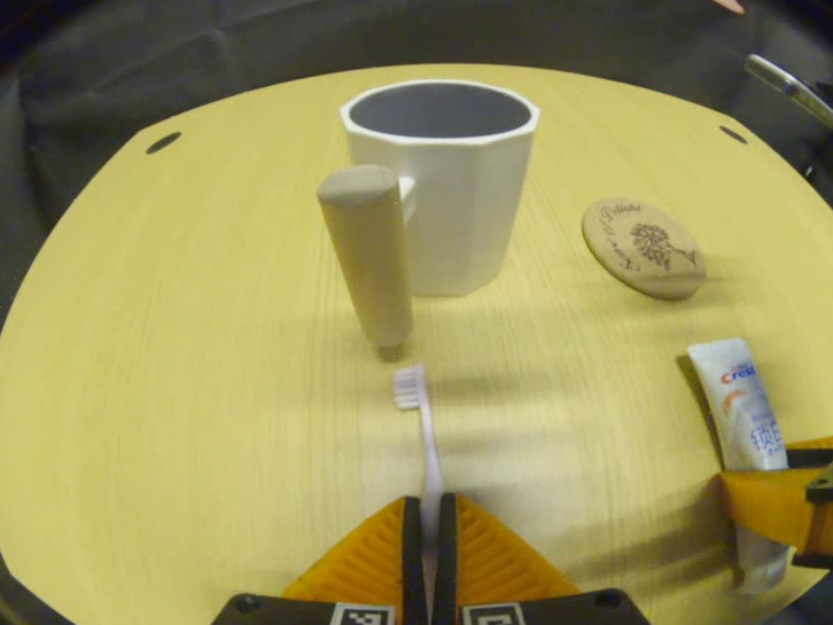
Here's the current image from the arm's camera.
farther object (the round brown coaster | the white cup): round brown coaster
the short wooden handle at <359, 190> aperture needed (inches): 0.9
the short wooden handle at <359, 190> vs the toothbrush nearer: short wooden handle
